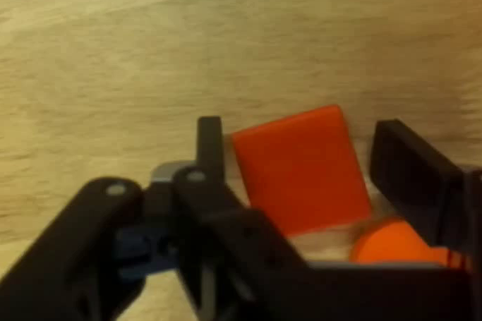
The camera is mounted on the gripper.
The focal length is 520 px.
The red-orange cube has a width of 3.2 cm.
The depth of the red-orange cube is 14.5 cm.
